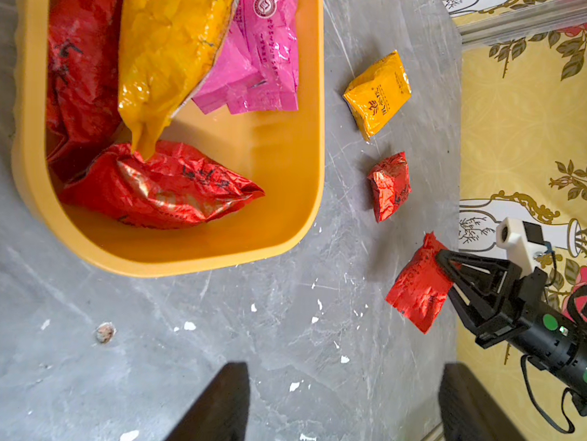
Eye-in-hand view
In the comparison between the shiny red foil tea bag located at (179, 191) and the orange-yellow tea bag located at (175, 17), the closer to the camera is the orange-yellow tea bag.
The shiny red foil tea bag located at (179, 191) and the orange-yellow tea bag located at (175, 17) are 7.9 cm apart.
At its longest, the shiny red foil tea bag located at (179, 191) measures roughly 9.0 cm.
